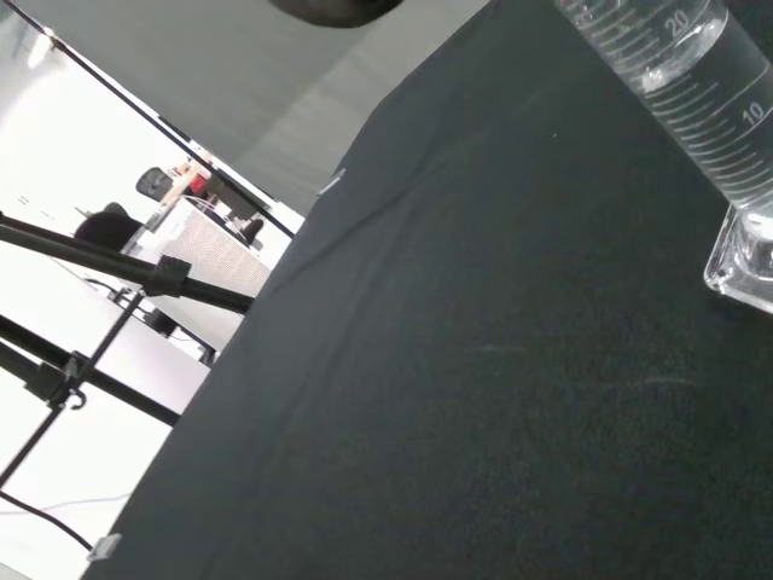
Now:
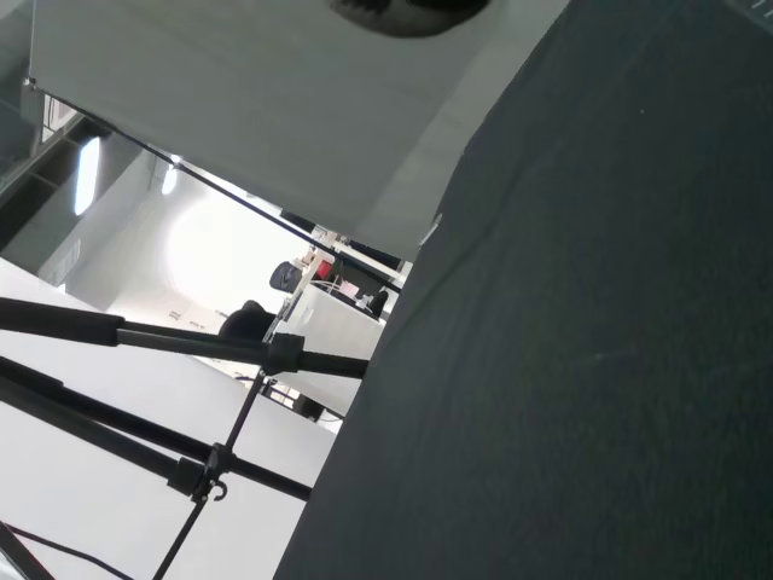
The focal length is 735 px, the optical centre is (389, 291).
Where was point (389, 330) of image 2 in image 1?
[278, 274]
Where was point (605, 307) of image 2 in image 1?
[499, 306]
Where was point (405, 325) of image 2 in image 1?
[296, 273]
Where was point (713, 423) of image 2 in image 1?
[575, 423]
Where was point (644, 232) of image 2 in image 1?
[541, 248]
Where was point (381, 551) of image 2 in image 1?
[258, 482]
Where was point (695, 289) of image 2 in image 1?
[577, 311]
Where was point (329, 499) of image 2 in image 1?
[201, 426]
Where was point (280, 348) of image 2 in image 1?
[166, 272]
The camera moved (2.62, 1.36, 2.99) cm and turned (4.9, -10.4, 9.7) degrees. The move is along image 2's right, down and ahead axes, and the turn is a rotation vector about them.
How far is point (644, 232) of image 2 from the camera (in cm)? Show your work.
Match in image 1: (541, 248)
Lens distortion: small
Without the rotation = (541, 248) rotated by (-4.9, 10.4, -9.7) degrees = (681, 272)
Shift in y = 272 - 232 = 40 px
Pixels from centre = 272 - 291 = -19 px
Depth = (focal length * move down - pixels from centre * move ahead) / shift = (735 * 1.36 - (-19) * 2.99) / 40 = (999.6 - (-56.81)) / 40 = 1056.41 / 40 = 26.4 cm
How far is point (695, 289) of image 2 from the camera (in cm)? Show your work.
Match in image 1: (577, 311)
Lens distortion: small
Without the rotation = (577, 311) rotated by (-4.9, 10.4, -9.7) degrees = (735, 331)
Shift in y = 331 - 289 = 42 px
Pixels from centre = 331 - 291 = 40 px
Depth = (focal length * move down - pixels from centre * move ahead) / shift = (735 * 1.36 - 40 * 2.99) / 42 = (999.6 - 119.6) / 42 = 880 / 42 = 21.0 cm
